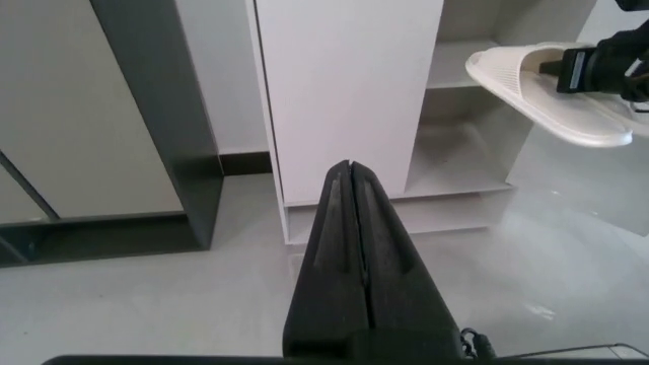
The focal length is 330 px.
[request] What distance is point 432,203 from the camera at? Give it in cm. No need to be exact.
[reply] 68 cm
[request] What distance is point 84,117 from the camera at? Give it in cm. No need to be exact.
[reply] 43 cm
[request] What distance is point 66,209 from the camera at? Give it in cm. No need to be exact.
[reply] 53 cm
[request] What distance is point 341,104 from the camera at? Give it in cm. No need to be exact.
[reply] 46 cm
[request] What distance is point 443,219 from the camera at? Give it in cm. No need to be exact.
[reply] 66 cm
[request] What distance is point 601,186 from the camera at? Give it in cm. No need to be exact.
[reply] 50 cm
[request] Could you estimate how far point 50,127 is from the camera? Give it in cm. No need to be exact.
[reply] 44 cm
